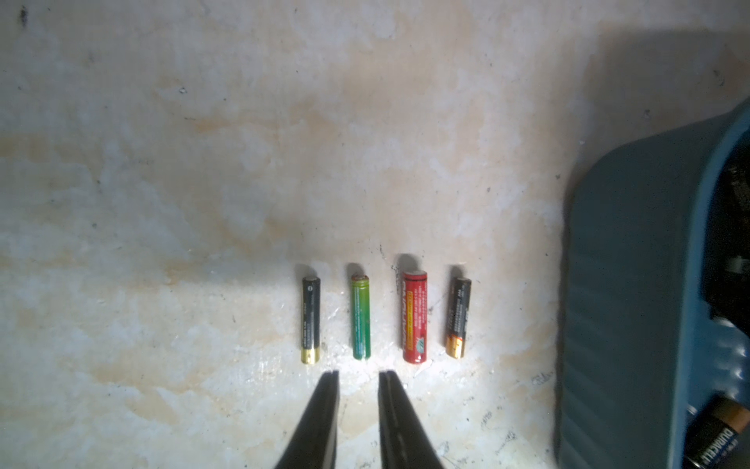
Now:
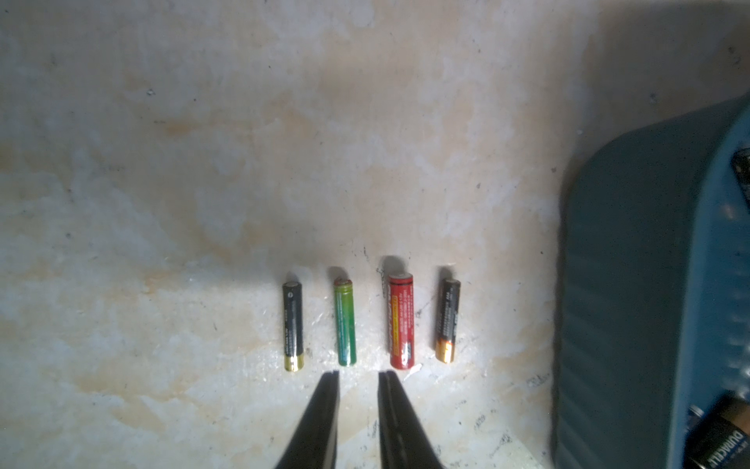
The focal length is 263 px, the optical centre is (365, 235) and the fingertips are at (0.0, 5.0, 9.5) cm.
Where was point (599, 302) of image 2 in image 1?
[602, 301]
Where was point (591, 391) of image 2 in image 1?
[595, 386]
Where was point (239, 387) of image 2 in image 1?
[254, 380]
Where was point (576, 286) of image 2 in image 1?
[580, 287]
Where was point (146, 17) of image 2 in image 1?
[182, 20]
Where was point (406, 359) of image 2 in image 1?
[419, 354]
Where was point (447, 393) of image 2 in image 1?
[456, 389]
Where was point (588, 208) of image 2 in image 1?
[591, 212]
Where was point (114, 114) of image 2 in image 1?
[147, 110]
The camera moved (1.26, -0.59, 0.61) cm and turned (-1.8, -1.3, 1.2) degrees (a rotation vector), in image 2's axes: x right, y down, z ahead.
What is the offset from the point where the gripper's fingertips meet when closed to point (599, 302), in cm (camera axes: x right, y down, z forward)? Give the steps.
Same point in image 1: (602, 301)
Lens distortion: small
Corrected for the turn = (602, 301) rotated by (1.8, 1.3, -1.2) degrees = (613, 288)
Parallax in x = 613 − 599 = 14 px
Pixels from centre = 613 − 365 = 248 px
Depth = (focal length × move right − pixels from centre × move ahead) / parallax = (263 × 1.26 − 248 × 0.61) / 14 = (331.38 − 151.28) / 14 = 180.1 / 14 = 12.9 cm
Right of the camera ≈ 11.5 cm
Down from the camera ≈ 3.1 cm
From the fingertips = (right, down, depth) − fingertips = (11.5, 3.1, 12.9) − (0.0, 5.0, 9.5) = (11.5, -1.9, 3.4) cm
Between the fingers? no
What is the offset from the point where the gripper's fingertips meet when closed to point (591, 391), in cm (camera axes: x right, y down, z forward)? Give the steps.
Same point in image 1: (595, 386)
Lens distortion: small
Corrected for the turn = (595, 386) rotated by (1.8, 1.3, -1.2) degrees = (605, 373)
Parallax in y = 373 − 391 = -18 px
Pixels from centre = 373 − 235 = 138 px
Depth = (focal length × move down − pixels from centre × move ahead) / parallax = (263 × (-0.59) − 138 × 0.61) / (-18) = (-155.17 − 84.18) / (-18) = -239.35 / (-18) = 13.3 cm
Right of the camera ≈ 11.5 cm
Down from the camera ≈ 7.4 cm
From the fingertips = (right, down, depth) − fingertips = (11.5, 7.4, 13.3) − (0.0, 5.0, 9.5) = (11.5, 2.4, 3.8) cm
Between the fingers? no
